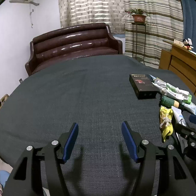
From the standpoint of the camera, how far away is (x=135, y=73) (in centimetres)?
30.8

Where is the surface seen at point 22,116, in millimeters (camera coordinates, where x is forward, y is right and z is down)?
(195, -213, 49)

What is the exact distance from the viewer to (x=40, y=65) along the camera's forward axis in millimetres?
1485

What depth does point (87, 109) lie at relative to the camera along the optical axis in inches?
7.81

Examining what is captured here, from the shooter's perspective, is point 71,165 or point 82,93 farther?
point 82,93

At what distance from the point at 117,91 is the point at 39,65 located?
6.041 feet

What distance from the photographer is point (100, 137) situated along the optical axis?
0.145 metres

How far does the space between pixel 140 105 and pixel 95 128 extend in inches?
4.40

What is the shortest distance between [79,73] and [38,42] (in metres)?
2.027

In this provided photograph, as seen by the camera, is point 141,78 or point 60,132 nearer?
point 60,132

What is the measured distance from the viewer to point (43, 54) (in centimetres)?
159.6

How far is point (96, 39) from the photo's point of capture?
1.823 metres

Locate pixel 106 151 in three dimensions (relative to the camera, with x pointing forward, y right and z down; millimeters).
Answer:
(125, 13, 82)

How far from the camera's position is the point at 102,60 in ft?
1.511

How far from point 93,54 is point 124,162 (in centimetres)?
167.8

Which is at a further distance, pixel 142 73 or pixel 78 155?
pixel 142 73

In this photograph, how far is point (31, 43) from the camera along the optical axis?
136.3 cm
